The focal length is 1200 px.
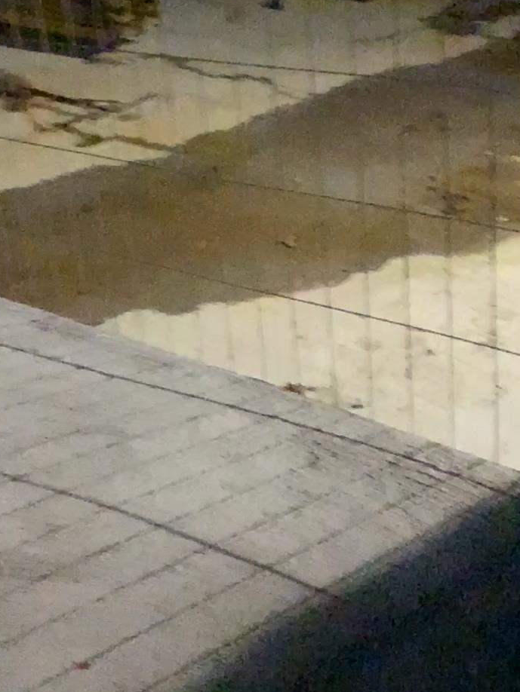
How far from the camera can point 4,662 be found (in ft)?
7.09

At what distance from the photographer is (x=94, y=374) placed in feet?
10.1

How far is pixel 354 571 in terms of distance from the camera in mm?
2283

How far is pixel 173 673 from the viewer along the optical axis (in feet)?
6.87

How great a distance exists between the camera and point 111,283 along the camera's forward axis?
4.15m

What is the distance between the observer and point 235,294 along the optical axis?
3.91m

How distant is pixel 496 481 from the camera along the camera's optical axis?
251cm

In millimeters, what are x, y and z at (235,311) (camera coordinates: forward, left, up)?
(3807, 77, 110)

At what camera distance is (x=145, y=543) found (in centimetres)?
244

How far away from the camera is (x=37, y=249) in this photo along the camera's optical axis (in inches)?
174
